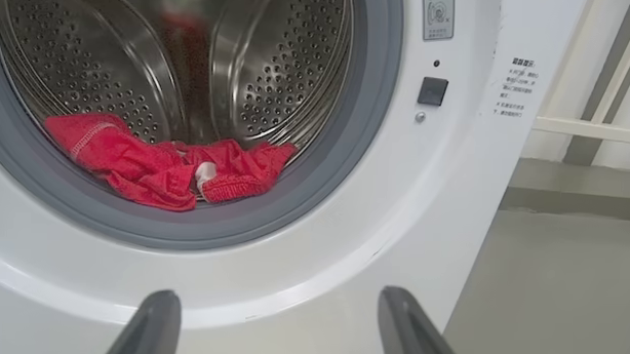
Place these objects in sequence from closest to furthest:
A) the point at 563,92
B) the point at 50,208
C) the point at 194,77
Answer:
the point at 50,208, the point at 194,77, the point at 563,92

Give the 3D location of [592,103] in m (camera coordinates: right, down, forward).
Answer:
(0.790, -0.207, 1.510)

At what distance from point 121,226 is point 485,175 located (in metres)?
0.329

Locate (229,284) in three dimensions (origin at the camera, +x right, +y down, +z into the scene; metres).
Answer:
(-0.084, 0.106, 0.480)

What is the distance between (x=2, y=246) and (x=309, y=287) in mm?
282

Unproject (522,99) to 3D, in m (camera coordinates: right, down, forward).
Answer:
(0.171, -0.063, 0.437)

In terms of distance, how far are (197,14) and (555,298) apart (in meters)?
0.881

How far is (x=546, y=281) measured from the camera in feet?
3.582

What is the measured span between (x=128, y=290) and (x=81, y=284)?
0.141ft

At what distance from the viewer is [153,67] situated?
0.700 m

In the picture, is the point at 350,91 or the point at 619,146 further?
the point at 619,146

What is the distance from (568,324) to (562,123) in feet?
2.261

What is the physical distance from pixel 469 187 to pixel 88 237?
1.130ft

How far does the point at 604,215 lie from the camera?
1432mm

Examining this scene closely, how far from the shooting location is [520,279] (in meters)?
1.082

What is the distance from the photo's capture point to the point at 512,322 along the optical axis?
94.6 cm

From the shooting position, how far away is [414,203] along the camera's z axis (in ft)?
1.548

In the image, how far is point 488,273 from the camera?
3.533ft

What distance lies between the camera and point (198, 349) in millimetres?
486

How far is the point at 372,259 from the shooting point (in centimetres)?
48.1

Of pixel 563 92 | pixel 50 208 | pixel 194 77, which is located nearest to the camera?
pixel 50 208

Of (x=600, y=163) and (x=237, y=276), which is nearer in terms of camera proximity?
(x=237, y=276)

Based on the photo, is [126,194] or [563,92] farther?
[563,92]
